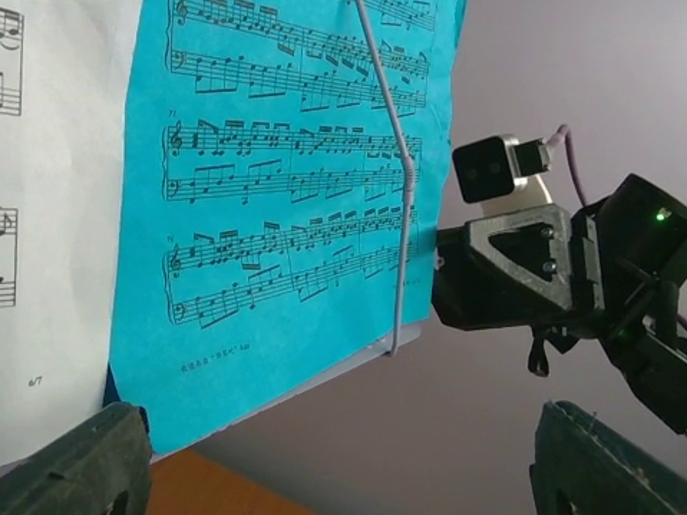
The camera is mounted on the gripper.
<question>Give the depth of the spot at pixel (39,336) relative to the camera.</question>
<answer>14.8 cm, roughly.</answer>
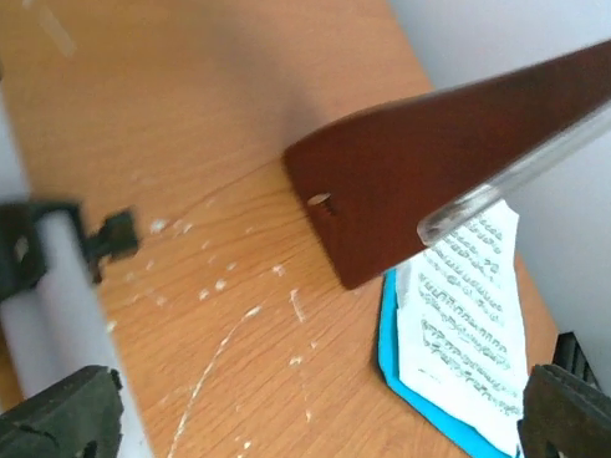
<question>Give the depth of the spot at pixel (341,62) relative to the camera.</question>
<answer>45.7 cm, roughly.</answer>
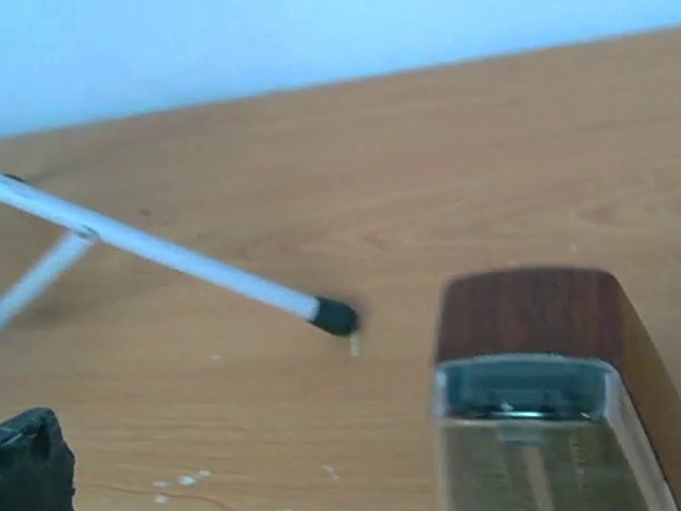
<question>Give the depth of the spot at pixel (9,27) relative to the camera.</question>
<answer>66.6 cm, roughly.</answer>
